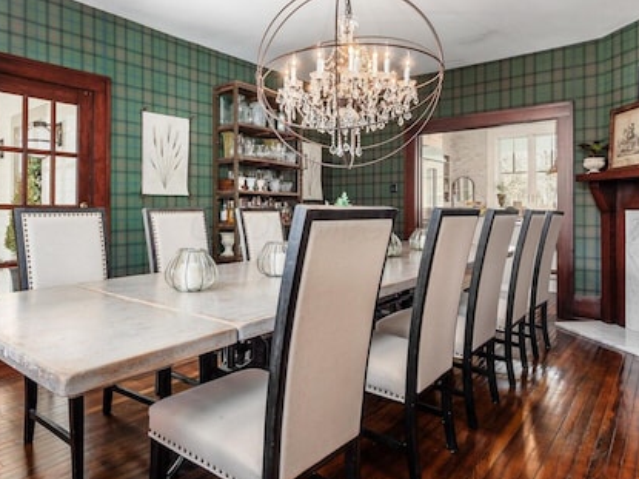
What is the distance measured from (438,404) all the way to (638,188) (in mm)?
2887

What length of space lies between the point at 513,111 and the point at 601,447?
3.64m

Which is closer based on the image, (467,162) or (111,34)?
(111,34)

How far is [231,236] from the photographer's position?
182 inches

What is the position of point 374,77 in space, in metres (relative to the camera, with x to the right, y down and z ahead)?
(0.32, -0.96, 2.81)

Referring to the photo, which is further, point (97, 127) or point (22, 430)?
point (97, 127)

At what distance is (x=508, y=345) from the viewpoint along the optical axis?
268cm

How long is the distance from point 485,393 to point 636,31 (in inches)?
134

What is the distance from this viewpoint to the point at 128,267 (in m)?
3.91

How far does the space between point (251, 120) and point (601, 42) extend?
3284 mm

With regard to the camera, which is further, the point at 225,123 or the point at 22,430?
the point at 225,123

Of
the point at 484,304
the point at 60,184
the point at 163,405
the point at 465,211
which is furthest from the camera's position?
the point at 60,184

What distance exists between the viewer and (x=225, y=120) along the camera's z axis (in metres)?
4.60

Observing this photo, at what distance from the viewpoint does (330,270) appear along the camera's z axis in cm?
112

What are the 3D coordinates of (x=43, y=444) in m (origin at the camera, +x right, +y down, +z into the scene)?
(-1.18, 0.87, 1.97)

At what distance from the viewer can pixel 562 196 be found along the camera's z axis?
4756mm

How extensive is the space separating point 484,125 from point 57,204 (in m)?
4.20

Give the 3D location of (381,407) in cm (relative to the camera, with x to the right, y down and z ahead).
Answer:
(31, 85, 247)

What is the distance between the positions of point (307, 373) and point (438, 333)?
889 millimetres

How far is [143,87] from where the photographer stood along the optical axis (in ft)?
12.9

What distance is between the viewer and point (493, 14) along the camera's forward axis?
12.4 ft

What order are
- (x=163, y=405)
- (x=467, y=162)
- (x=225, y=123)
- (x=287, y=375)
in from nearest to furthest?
(x=287, y=375) → (x=163, y=405) → (x=225, y=123) → (x=467, y=162)

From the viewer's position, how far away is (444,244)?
174 cm
